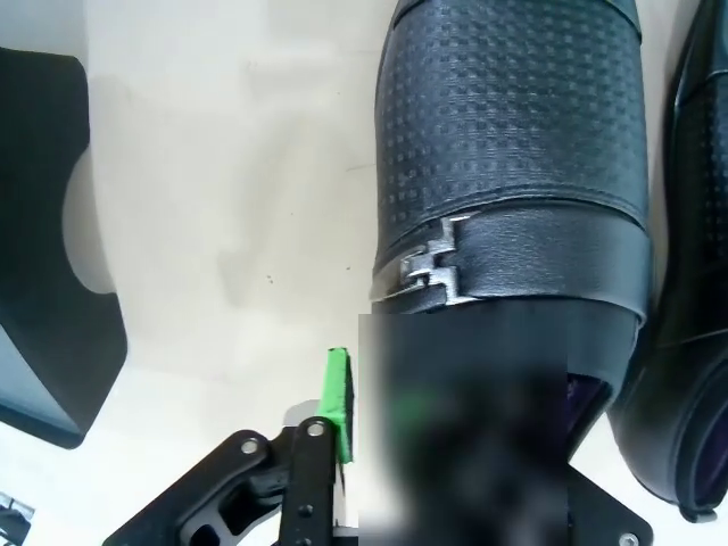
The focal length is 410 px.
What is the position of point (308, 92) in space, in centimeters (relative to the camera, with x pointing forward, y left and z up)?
(14.9, 2.2, 7.5)

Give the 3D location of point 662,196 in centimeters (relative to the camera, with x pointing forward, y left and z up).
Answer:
(15.8, -14.3, 4.2)

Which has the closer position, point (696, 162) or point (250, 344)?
point (696, 162)

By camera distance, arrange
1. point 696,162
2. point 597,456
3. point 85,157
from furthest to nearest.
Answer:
point 597,456 > point 85,157 > point 696,162

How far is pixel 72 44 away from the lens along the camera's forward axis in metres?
0.134

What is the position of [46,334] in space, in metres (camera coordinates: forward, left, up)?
(0.140, 0.138, -0.023)

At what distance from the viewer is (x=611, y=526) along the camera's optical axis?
0.215ft

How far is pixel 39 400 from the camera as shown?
14.9 cm

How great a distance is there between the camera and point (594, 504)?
73 mm

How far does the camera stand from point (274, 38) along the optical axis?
0.456 feet

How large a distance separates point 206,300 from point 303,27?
13.3 centimetres

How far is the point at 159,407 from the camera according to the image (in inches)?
9.16

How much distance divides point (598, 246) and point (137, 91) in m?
0.184

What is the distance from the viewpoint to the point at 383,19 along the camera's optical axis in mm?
135

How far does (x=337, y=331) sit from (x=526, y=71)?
0.143 m

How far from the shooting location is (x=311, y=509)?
0.078 metres

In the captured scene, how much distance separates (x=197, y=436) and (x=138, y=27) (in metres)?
0.237

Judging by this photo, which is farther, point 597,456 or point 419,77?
point 597,456

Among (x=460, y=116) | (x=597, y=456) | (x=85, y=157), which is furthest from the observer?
(x=597, y=456)

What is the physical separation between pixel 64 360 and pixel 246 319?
0.308 ft

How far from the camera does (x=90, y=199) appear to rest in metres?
0.171

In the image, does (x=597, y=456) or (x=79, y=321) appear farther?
(x=597, y=456)

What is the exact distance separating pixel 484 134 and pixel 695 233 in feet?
0.366
